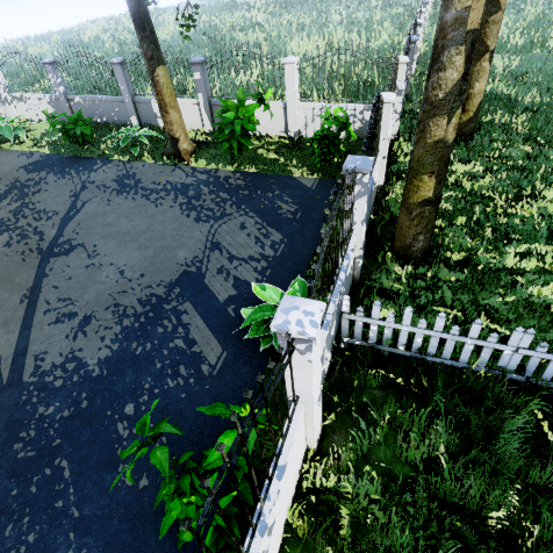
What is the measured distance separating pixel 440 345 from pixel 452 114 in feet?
12.2

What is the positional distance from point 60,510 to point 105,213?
7.39 meters

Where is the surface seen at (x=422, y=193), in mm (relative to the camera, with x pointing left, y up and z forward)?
(-2525, 1448, 6339)

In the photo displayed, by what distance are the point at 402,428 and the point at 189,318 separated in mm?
4075

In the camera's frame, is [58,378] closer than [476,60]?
Yes

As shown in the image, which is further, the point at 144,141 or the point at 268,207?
the point at 144,141

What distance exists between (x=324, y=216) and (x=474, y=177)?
3.94 meters

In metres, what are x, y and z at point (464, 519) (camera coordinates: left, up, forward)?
(-2.21, -2.85, 4.48)

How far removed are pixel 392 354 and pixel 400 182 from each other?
4980mm

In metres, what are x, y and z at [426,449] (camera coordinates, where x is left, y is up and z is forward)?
(-2.02, -2.30, 5.09)

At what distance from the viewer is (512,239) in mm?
7828

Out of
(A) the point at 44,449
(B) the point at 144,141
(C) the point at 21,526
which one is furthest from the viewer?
(B) the point at 144,141

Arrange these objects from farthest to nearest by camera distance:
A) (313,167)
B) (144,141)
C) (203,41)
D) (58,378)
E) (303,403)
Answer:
1. (203,41)
2. (144,141)
3. (313,167)
4. (58,378)
5. (303,403)

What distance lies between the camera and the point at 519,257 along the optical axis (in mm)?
7469

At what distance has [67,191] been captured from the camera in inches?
448

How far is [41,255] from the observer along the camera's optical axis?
9.03 metres

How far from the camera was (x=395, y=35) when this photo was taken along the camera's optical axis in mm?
20802

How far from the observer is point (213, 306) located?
7295 millimetres

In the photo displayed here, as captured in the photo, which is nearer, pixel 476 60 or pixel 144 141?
pixel 476 60

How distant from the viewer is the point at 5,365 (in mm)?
6672

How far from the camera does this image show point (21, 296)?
797 cm

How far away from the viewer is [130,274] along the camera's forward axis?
820 centimetres

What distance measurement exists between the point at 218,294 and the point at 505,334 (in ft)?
17.1
